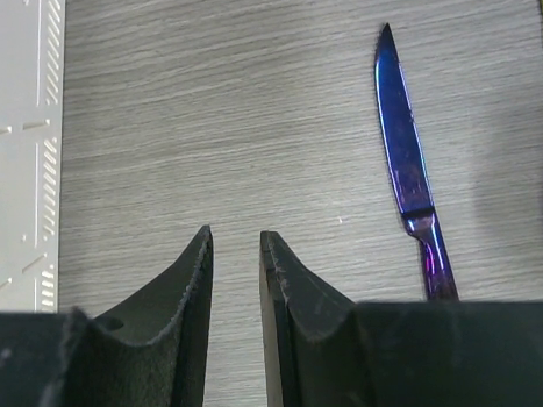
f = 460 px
(1) Along the viewing direction, how far away is pixel (361, 234)? Answer in mm. Just the number.
Solution: 272
(2) Of pixel (131, 154) and pixel (478, 390), which one is farther from the camera?
Solution: pixel (131, 154)
(3) Guess how far pixel (285, 286) is from the lens. Answer in mm. Just the number.
Solution: 97
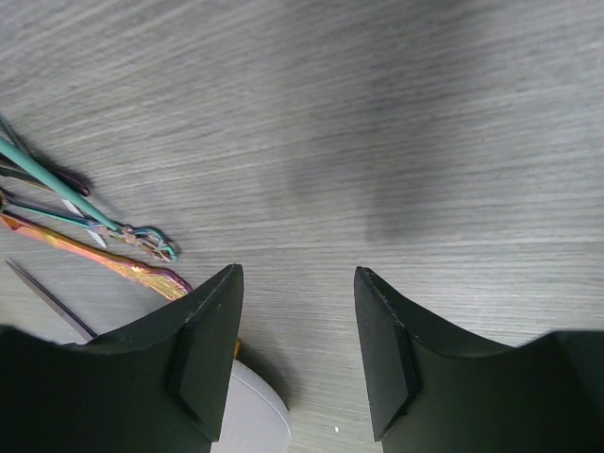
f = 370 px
(4) Along the viewing direction, how far away is pixel (554, 183)? Answer in mm. Just the number.
Solution: 119
(5) Of pixel (163, 133) and pixel (67, 274), which one is farther from the camera?
Solution: pixel (67, 274)
(6) Guess how far pixel (478, 207) is from the lens. Answer in mm. Just the number.
Solution: 133
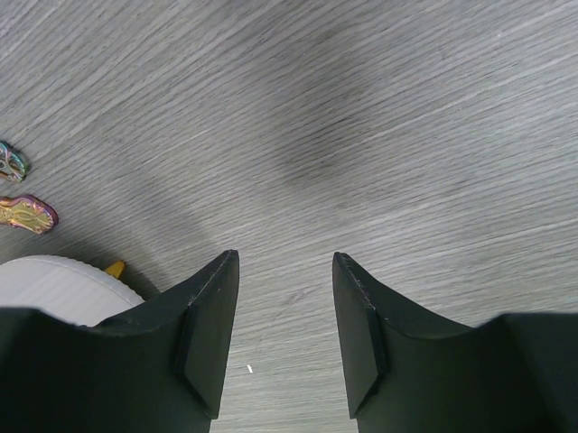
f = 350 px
(7) Along the viewing direction, how far away is pixel (129, 79)? Answer in mm. Just the number.
Solution: 165
(8) Of pixel (26, 77) and pixel (84, 236), which one is farther from the camera?
Solution: pixel (84, 236)
(9) Guess how far pixel (151, 177) is from the lens. Answer in mm. Just the number.
Solution: 190
